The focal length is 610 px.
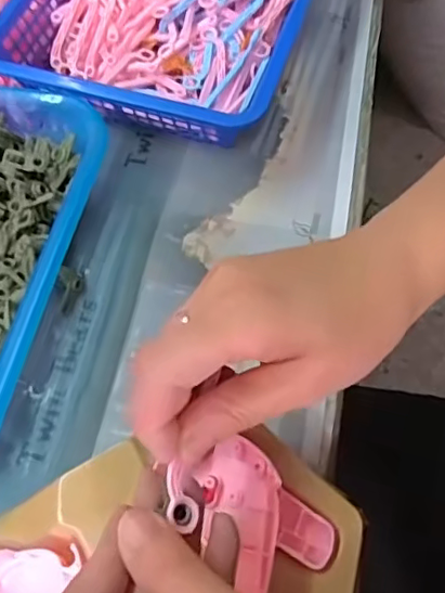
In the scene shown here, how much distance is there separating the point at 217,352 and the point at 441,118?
1.25 m

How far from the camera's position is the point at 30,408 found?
1.255 ft

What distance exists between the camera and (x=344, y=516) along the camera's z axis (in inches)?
12.05

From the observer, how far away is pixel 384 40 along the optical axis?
3.902 feet

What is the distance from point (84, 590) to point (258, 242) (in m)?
0.24

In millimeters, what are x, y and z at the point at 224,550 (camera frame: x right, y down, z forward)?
(0, 98, 250)

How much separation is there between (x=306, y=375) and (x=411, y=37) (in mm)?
1135

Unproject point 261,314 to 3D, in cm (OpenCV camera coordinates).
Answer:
(1.4, 0.6, 22.0)

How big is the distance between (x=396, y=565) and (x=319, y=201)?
0.31 metres

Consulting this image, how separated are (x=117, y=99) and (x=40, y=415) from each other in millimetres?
204

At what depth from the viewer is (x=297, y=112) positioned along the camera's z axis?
1.497ft

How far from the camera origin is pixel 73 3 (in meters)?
0.45

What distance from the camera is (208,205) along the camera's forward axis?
421mm

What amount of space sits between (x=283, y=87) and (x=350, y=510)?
309 millimetres

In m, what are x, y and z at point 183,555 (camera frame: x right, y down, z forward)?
(-0.014, 0.090, 0.223)

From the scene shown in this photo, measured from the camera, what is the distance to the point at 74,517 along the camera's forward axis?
28.3cm

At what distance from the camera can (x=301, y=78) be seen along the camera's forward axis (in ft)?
1.54

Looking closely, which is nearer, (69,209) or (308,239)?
(69,209)

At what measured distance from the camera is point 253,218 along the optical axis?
0.41 m
